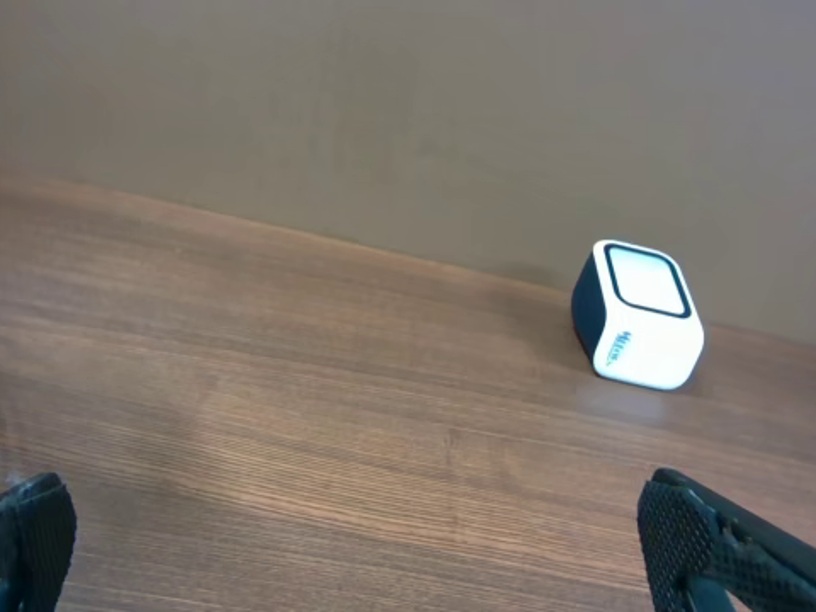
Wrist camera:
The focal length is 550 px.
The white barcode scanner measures 11.4 cm across.
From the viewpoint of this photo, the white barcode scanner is 47.1 cm away.
